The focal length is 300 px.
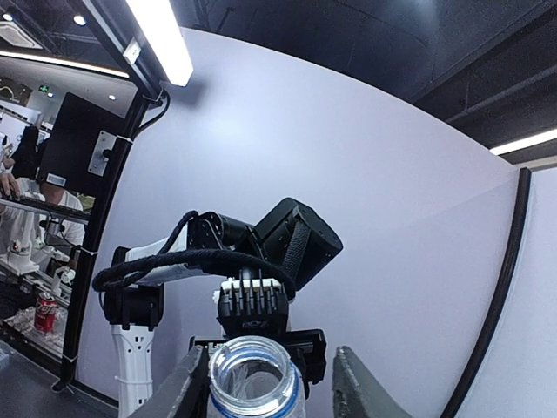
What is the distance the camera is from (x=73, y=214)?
0.708m

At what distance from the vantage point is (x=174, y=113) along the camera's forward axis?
1.950 ft

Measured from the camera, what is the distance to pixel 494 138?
2.418m

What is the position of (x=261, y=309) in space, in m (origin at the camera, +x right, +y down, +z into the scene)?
(-0.004, 0.049, 0.140)

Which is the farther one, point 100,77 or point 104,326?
point 100,77

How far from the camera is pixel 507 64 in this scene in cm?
176.9

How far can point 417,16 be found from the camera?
6.225ft

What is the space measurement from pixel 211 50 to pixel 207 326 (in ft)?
2.007

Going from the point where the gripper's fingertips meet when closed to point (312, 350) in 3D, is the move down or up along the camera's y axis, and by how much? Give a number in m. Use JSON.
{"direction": "down", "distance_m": 0.046}

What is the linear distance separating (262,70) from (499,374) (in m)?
0.954

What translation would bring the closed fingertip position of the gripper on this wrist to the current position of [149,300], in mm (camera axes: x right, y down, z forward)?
(-190, 91, 332)

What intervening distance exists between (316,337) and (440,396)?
0.748 meters

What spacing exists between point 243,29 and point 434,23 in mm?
2026

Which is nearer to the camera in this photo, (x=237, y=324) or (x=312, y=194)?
(x=237, y=324)

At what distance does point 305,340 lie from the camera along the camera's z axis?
0.192 m

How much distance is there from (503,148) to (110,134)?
123.73 inches

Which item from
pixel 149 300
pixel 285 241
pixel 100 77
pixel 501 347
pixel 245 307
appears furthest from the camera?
pixel 100 77

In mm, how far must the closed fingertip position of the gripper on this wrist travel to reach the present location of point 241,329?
56

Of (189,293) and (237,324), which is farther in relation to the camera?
(189,293)

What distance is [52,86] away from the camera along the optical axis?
3258 mm

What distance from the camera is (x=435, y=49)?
2.106 metres

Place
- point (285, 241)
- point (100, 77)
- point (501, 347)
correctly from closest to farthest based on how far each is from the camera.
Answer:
point (285, 241) → point (501, 347) → point (100, 77)

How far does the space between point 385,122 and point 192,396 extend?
0.678 metres

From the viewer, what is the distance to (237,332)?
148mm

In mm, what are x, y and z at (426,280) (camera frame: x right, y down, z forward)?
(368, 168, 626)

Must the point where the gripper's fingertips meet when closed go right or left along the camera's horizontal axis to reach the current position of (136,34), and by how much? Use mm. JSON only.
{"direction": "left", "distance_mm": 211}

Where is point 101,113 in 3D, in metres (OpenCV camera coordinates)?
(-0.435, -0.246, 0.655)
